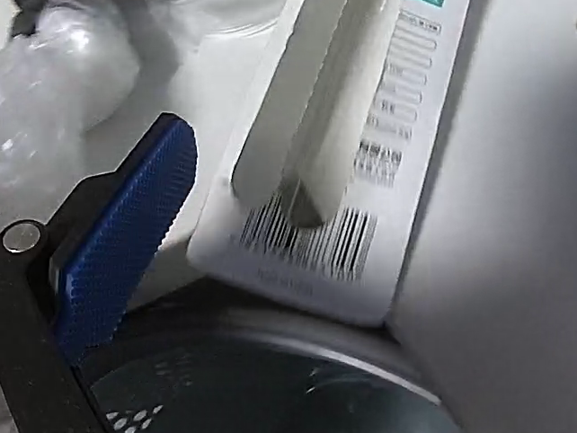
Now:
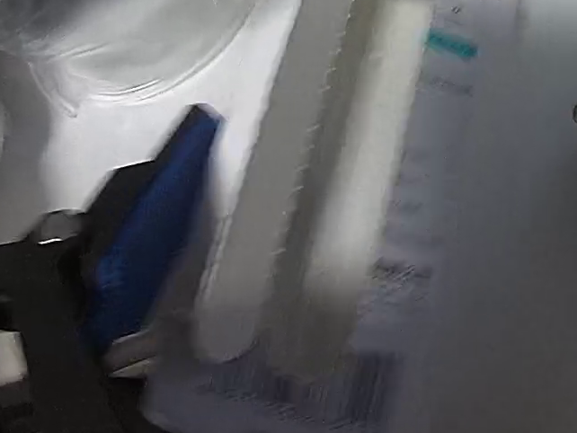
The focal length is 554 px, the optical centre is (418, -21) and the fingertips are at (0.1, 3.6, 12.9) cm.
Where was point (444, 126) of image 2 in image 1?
[416, 51]
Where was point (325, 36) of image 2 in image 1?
out of view
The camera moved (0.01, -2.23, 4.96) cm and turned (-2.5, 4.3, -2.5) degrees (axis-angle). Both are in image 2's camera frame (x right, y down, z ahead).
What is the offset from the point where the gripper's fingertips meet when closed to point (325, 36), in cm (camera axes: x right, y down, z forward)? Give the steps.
In image 1: out of view, so can't triangulate
Estimated depth: about 13.7 cm
Right of the camera = (x - centre x) * depth / focal length = (325 - 418) * 13.7 / 554 = -2.3 cm
Down from the camera = (y - centre y) * depth / focal length = (36 - (-21)) * 13.7 / 554 = 1.4 cm
Offset = (right, down, depth) - fingertips = (-2.3, 1.4, 13.7) - (0.1, 3.6, 12.9) = (-2.4, -2.2, 0.8) cm
Is that point where the fingertips would close? no
